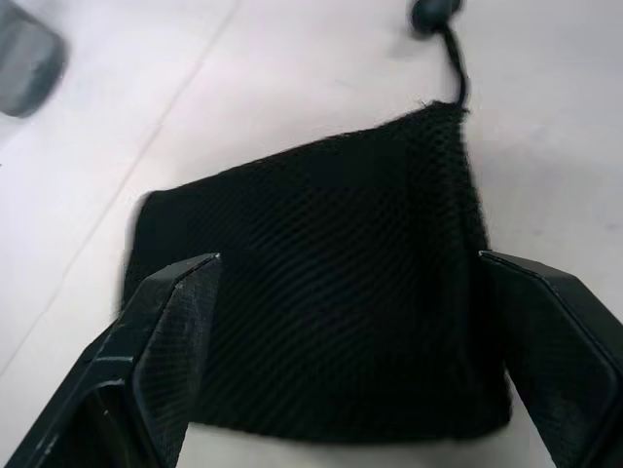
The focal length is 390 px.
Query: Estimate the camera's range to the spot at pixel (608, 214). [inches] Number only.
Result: 3.8
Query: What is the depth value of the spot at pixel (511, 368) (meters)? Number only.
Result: 0.079
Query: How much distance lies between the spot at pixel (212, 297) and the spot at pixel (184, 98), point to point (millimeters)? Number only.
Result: 166
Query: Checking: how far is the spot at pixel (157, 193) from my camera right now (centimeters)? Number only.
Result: 18.0
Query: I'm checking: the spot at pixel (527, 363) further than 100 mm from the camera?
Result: no
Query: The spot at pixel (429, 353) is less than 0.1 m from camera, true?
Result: yes
